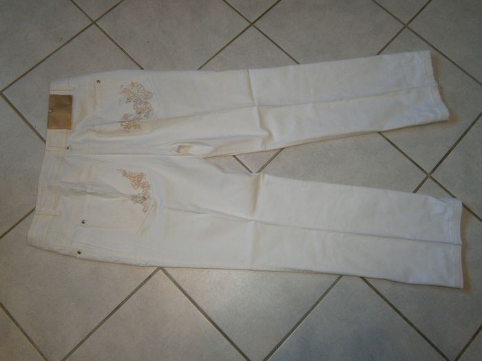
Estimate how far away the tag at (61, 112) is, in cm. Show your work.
Edge pixels: (59, 94), (59, 129)
Real size ~ 8.9 cm
Size in the image = 129 - 94 = 35 px
Focal length ~ 360 px
Distance from the camera = focal length * real size / size in the image = 360 * 8.9 / 35 = 91.5 cm
